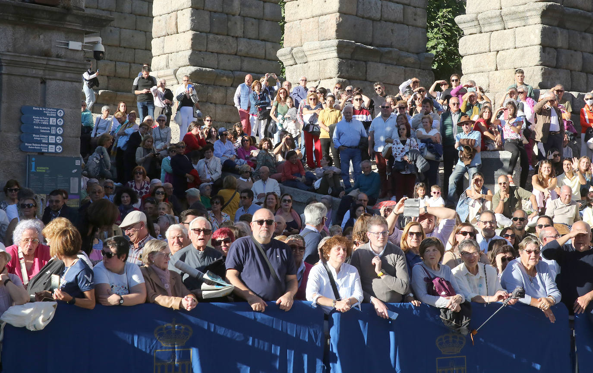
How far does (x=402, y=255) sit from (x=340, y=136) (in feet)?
42.6

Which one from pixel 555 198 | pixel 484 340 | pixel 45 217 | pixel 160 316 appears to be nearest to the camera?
pixel 160 316

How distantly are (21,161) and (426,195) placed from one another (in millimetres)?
7349

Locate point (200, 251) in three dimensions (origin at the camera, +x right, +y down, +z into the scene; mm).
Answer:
(-830, 563, 13612)

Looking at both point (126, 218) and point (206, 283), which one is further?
point (126, 218)

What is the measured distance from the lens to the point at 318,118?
28.6 m

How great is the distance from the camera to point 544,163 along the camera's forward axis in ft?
77.3

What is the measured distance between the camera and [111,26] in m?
43.5

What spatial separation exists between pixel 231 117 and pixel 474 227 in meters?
21.7

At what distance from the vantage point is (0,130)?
18.6 metres

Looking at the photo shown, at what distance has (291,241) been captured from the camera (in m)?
14.2

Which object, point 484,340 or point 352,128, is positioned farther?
point 352,128

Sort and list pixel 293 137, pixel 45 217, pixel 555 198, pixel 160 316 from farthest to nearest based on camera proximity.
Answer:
pixel 293 137 > pixel 555 198 > pixel 45 217 > pixel 160 316

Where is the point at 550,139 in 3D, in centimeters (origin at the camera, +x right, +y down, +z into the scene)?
(454, -83, 2813)

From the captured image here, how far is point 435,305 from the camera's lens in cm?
1319

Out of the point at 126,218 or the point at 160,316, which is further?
the point at 126,218

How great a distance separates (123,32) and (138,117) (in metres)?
5.81

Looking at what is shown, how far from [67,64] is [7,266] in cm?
692

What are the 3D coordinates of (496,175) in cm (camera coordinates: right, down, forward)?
(325, -18, 2567)

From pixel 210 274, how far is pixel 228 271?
0.43 m

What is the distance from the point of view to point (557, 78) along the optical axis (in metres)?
31.2

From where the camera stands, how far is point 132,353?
1126 cm

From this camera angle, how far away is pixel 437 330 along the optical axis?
1324 cm
